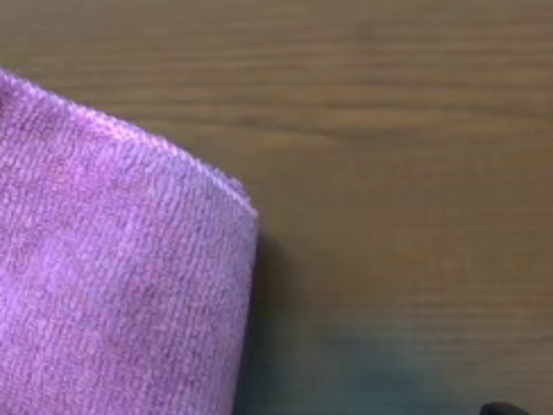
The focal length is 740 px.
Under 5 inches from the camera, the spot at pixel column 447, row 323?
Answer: no
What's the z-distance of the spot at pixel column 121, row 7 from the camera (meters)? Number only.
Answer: 0.392
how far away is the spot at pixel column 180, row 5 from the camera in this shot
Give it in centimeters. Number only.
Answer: 39.2
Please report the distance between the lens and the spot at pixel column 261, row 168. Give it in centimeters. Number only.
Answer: 31.1
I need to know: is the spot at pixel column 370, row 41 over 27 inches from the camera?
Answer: no
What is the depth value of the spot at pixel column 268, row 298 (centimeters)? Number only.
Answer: 26.9
